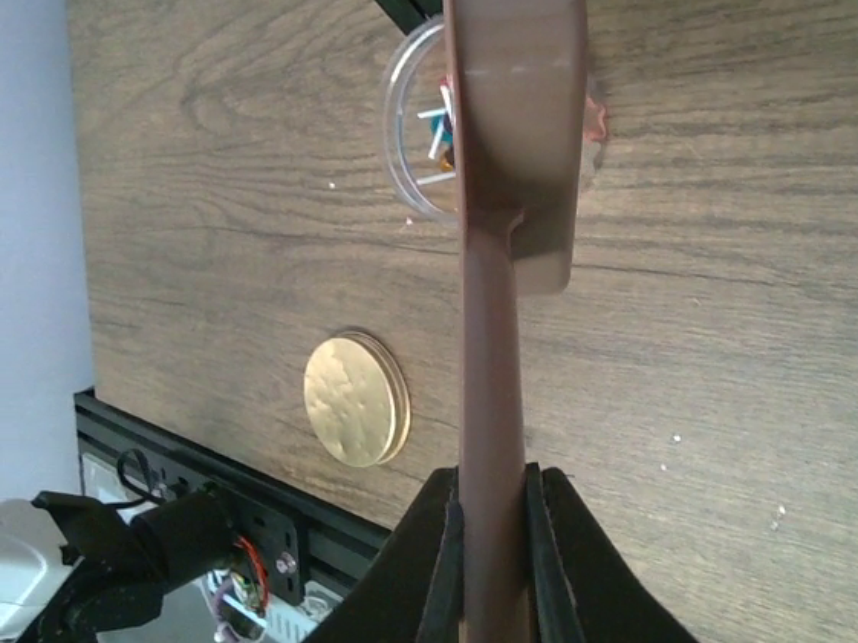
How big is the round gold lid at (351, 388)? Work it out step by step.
Actual size: about 8.3 cm
Edges: (327, 340), (387, 460)
Size in pixels = sqrt((387 - 327)^2 + (460 - 340)^2) = 134 px
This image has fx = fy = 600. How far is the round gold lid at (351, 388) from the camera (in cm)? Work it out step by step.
Depth = focal length * actual size / size in pixels = 600 * 8.3 / 134 = 37.2 cm
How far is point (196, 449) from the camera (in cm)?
50.9
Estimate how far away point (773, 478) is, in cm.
24.1
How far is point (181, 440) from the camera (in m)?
0.526
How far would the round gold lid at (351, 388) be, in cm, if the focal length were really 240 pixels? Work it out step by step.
Depth = focal length * actual size / size in pixels = 240 * 8.3 / 134 = 14.9 cm
